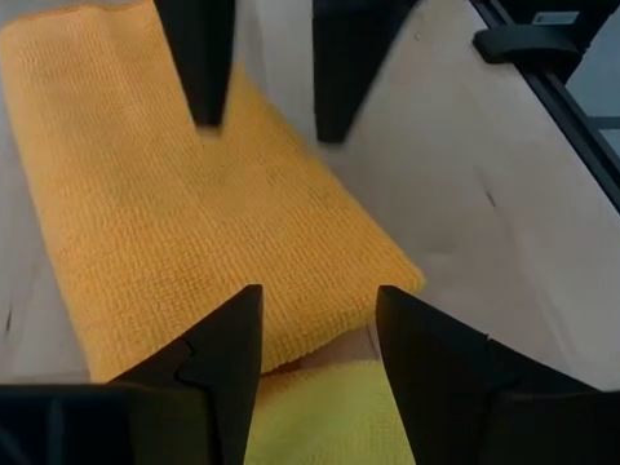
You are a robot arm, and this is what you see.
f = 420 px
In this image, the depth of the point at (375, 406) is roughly 12 cm.
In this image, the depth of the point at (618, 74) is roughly 184 cm.
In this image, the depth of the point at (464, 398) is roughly 7 cm.
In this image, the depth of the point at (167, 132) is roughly 16 cm.
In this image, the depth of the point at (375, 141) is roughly 20 cm.
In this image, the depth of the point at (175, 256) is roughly 13 cm.
